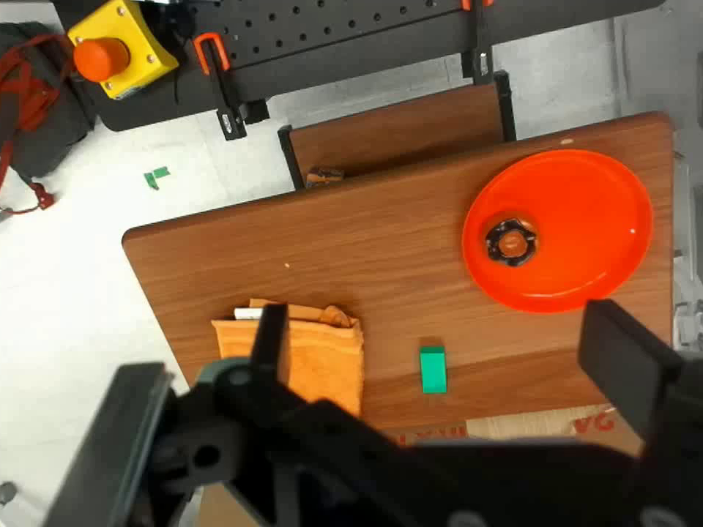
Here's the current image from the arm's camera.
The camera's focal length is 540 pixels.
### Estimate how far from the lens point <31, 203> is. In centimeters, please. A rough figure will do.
151

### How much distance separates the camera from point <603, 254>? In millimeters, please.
583

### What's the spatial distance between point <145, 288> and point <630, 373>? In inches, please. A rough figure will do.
25

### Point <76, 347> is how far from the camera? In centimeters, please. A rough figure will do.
177

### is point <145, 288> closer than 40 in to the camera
yes

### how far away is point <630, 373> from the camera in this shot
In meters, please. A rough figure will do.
0.14

